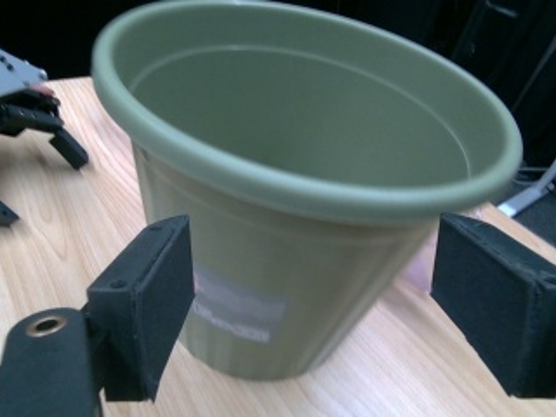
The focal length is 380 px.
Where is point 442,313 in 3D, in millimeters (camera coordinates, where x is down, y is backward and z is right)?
(97, -346, 151)

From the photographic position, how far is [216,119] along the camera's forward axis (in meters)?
0.295

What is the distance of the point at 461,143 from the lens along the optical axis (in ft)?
0.753

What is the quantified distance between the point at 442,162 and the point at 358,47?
111mm

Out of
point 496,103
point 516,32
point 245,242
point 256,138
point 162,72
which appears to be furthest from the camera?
point 516,32

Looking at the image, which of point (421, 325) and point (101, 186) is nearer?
point (421, 325)

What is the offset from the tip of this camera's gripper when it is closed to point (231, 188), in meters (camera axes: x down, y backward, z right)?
(-0.014, -0.020, -0.025)

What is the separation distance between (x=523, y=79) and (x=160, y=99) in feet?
6.887

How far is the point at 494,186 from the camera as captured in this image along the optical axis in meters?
0.157

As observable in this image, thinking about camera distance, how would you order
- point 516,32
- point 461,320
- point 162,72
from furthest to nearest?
point 516,32 → point 162,72 → point 461,320

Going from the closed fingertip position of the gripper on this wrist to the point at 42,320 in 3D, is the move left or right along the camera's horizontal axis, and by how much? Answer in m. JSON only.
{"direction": "left", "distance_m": 0.048}

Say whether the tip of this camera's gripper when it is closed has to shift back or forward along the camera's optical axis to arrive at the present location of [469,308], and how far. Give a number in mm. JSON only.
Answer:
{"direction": "back", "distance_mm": 29}

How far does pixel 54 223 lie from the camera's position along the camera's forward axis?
1.102ft

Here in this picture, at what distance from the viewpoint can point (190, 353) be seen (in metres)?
0.276

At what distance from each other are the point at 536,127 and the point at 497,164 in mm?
2054

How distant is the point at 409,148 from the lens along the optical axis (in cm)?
27.5

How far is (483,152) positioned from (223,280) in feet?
0.507

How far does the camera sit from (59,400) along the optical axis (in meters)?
0.047

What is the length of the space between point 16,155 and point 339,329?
374mm

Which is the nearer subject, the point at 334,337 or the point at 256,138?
the point at 334,337

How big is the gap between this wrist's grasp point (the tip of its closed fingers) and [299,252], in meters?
0.048

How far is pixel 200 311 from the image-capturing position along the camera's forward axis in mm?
218

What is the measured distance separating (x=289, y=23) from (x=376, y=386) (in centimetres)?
27.9

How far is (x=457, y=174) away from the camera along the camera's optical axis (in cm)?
22.3

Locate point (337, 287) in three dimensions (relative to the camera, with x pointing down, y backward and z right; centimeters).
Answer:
(3.8, -17.9, 2.9)

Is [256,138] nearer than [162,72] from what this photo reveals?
No

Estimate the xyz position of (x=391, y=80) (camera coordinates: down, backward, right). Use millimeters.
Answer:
(-96, -284, 86)
